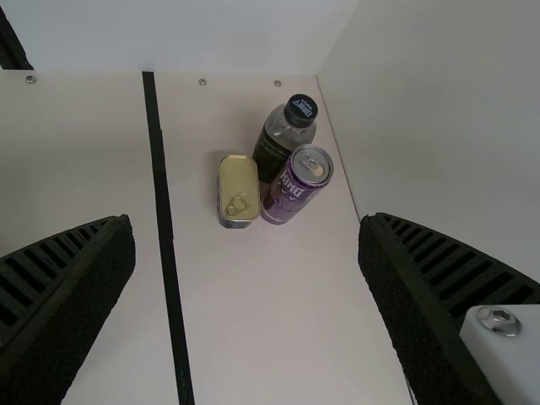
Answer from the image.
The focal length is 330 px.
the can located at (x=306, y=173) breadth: 5.0 cm.
